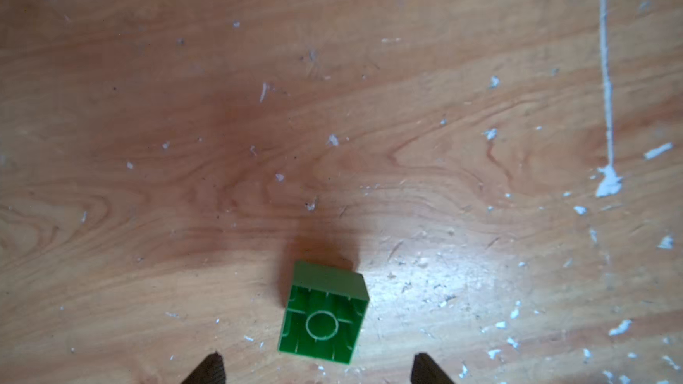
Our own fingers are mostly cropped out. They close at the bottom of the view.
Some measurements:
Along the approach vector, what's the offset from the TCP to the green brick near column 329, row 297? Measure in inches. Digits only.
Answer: 0.8
